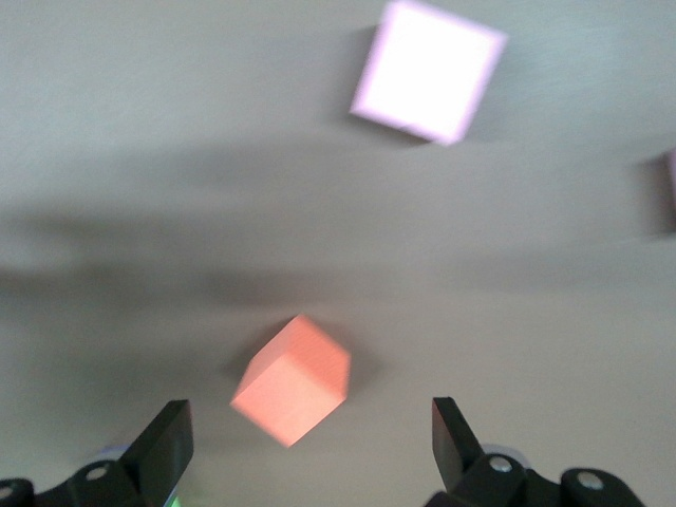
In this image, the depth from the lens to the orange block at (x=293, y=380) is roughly 301 mm.
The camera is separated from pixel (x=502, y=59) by 271 mm.
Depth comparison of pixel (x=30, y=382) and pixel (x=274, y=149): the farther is pixel (x=30, y=382).
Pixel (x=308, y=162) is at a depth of 305 mm.
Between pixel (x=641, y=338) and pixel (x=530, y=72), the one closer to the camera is pixel (x=530, y=72).
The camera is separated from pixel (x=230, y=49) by 283 mm.
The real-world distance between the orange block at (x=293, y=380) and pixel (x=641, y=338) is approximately 283 mm.
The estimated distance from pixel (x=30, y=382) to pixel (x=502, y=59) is 500 mm.
